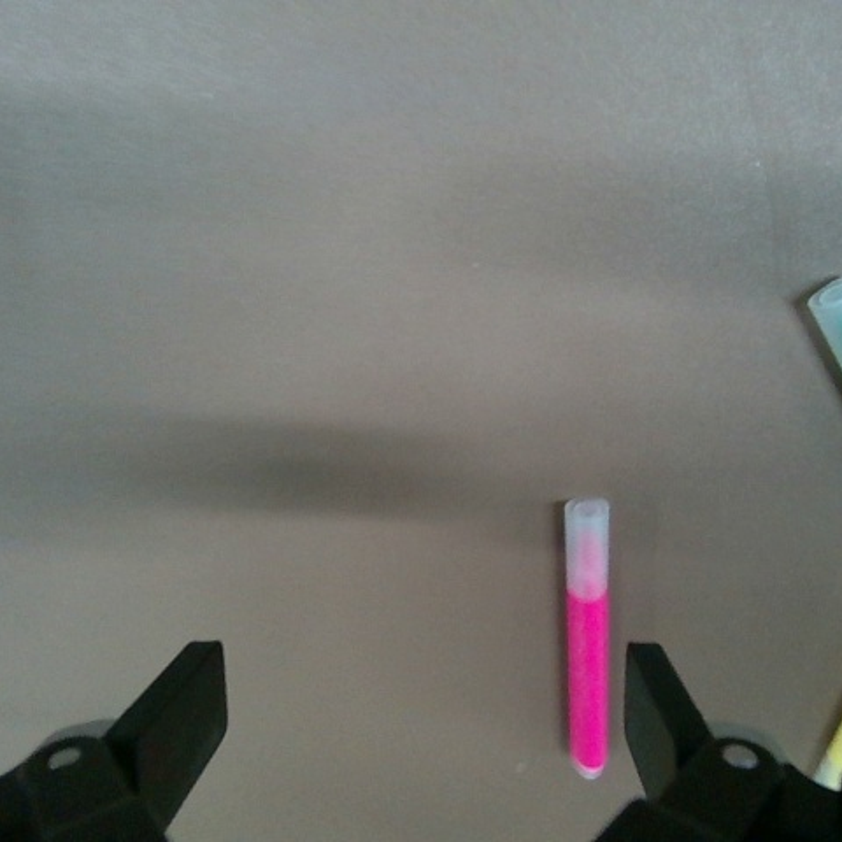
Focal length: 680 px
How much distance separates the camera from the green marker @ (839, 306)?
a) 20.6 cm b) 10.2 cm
a
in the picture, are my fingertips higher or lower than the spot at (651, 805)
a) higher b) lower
a
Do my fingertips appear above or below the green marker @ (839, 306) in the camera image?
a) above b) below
b
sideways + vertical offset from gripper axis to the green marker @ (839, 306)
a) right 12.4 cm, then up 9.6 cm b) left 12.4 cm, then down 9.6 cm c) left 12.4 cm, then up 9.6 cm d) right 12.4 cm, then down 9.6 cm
a
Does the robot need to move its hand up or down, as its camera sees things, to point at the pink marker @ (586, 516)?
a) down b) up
b
